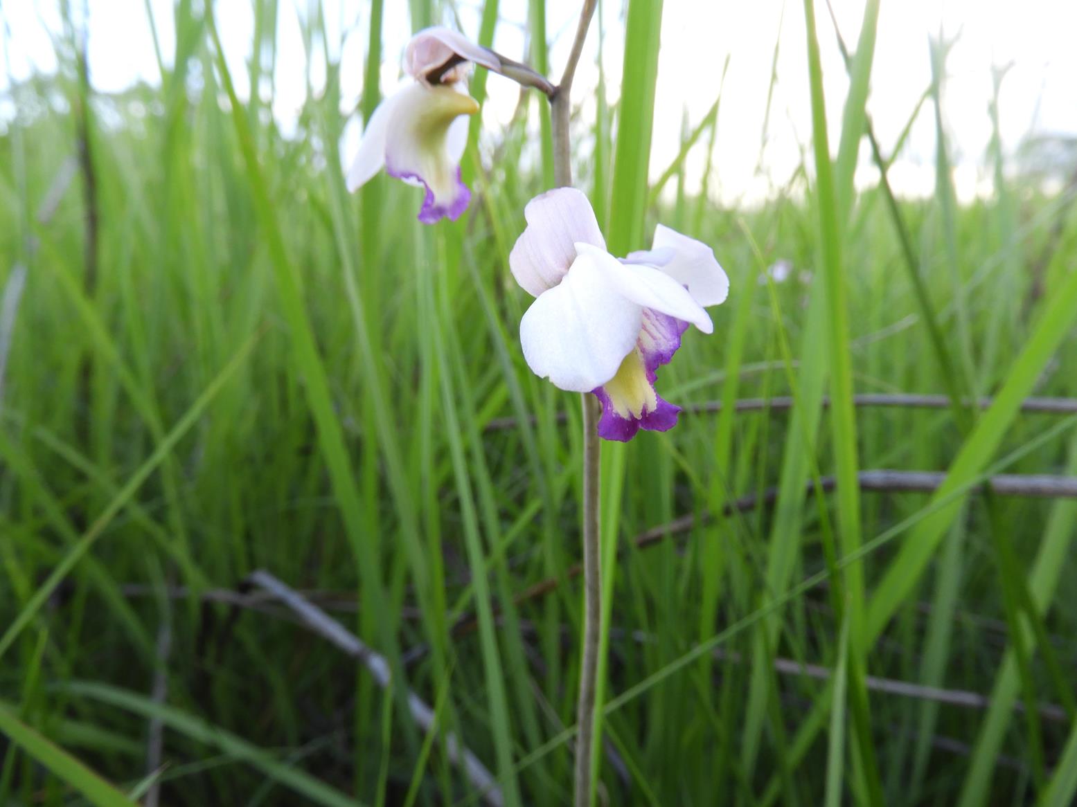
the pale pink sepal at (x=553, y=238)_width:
1.3 centimeters
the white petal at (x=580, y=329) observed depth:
15.1 centimeters
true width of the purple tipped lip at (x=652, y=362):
1.4 centimeters
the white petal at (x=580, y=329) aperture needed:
1.5 centimeters
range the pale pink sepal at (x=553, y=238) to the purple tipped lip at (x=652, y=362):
2.5 centimeters
